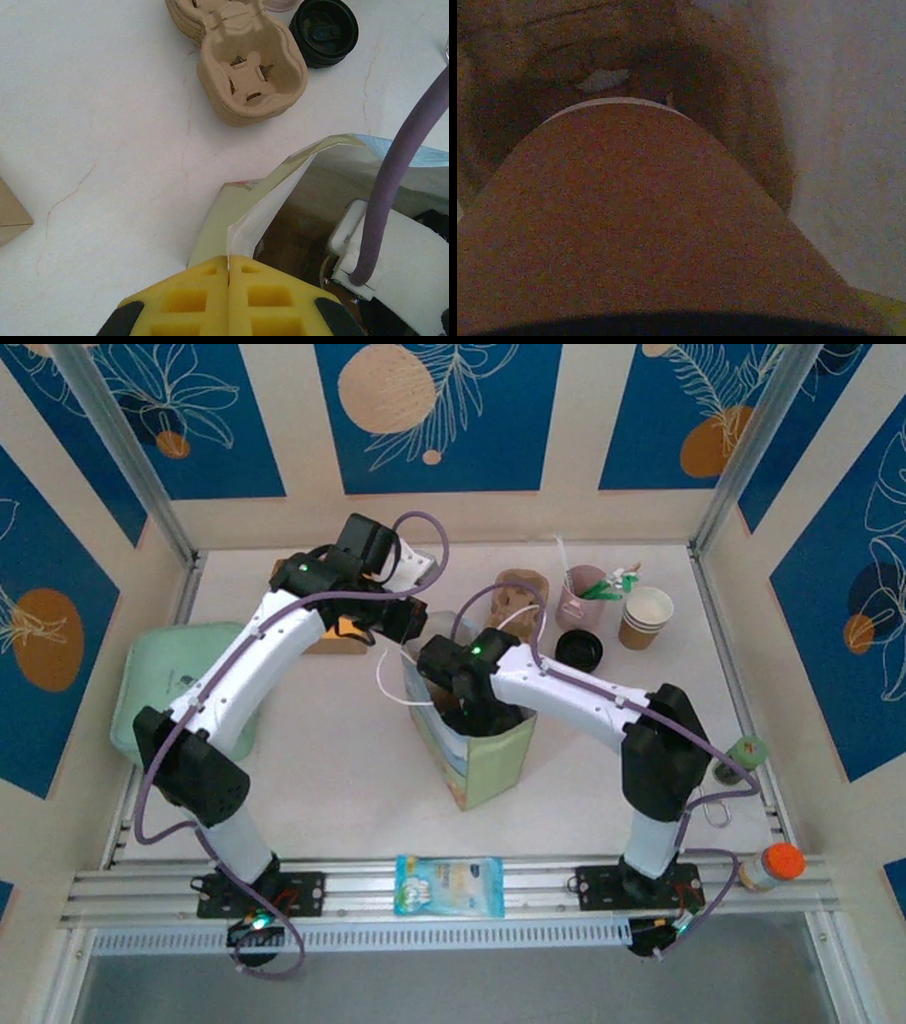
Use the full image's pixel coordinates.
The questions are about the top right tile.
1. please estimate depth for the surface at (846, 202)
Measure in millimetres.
It's 211 mm away.
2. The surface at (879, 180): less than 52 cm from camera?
yep
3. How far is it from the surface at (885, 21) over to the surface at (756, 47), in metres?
approx 0.049 m
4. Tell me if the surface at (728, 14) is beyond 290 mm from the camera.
nope
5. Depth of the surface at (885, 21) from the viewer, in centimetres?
Depth: 17.0 cm.
